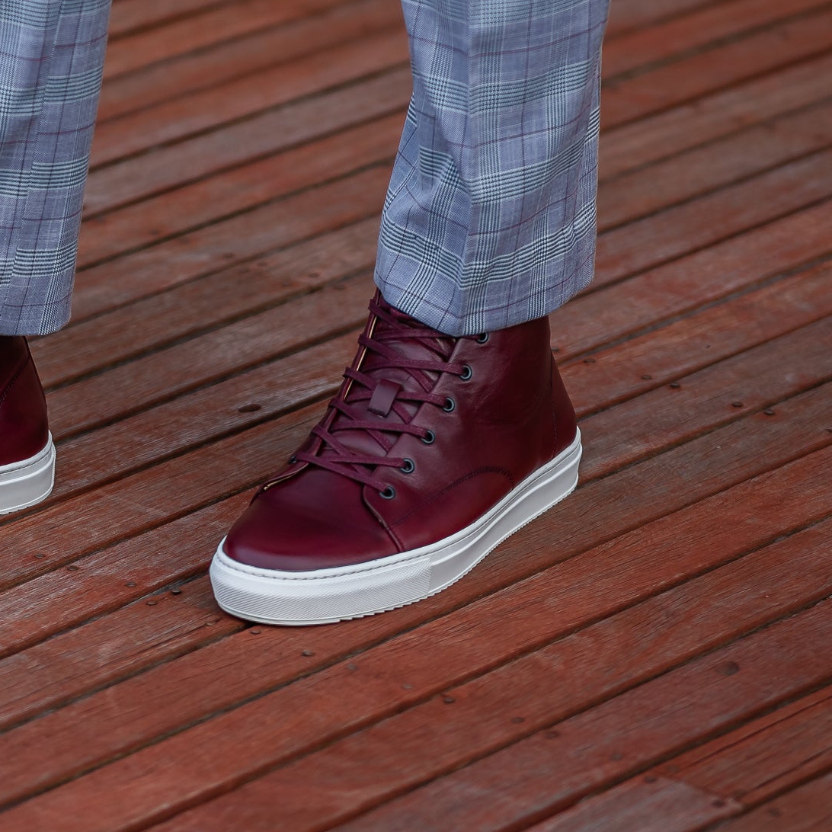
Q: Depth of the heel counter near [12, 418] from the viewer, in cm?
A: 215.6 centimetres from the camera.
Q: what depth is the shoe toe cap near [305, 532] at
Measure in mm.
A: Depth: 2038 millimetres.
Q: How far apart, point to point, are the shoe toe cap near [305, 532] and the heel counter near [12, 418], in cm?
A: 20.9 centimetres
